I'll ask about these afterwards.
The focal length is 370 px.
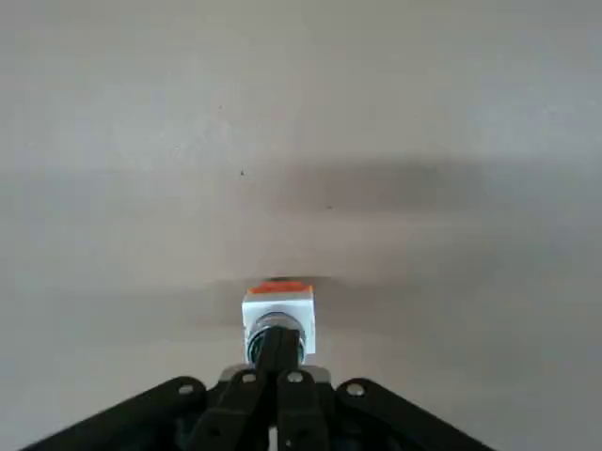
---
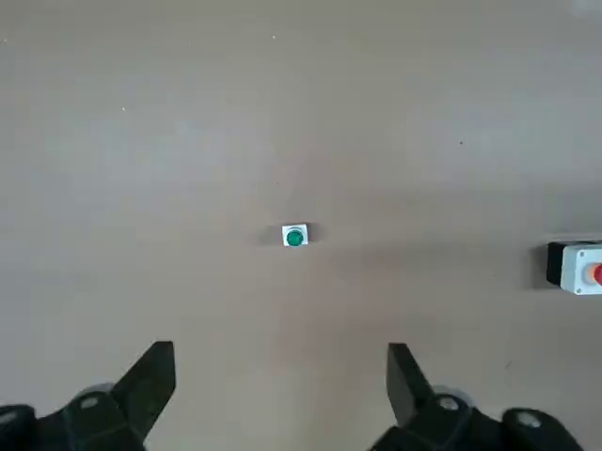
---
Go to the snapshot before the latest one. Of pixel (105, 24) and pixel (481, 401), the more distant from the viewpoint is pixel (481, 401).
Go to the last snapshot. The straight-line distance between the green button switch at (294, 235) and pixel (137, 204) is 26.4 cm.
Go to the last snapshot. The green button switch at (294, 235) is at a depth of 53.8 cm.
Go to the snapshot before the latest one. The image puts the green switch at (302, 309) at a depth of 18.1 cm.
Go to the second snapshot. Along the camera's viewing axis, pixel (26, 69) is 55.7 cm out.
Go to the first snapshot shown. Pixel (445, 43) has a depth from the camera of 20.3 cm.
